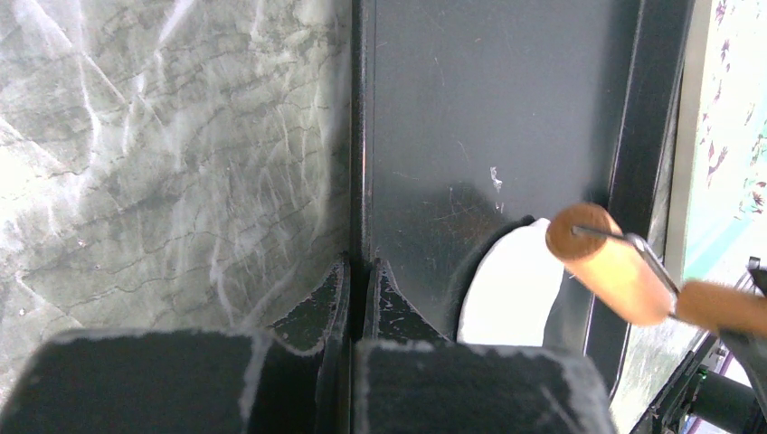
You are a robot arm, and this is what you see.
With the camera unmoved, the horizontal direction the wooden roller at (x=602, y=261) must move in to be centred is left.
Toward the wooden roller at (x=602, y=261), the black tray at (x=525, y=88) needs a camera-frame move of 1.0 inches to the right, 3.4 inches down and 0.9 inches back.
